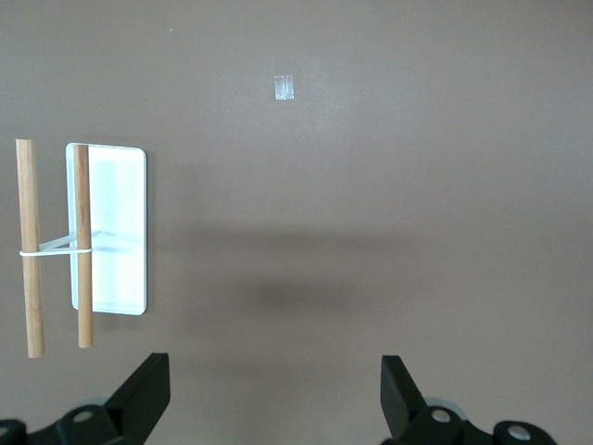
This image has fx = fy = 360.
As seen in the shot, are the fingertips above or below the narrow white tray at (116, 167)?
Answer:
below
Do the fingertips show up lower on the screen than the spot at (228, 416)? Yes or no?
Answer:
no
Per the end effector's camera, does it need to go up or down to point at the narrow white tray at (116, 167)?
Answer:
up
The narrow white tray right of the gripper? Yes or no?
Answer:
no
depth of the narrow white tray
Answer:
about 49.1 cm
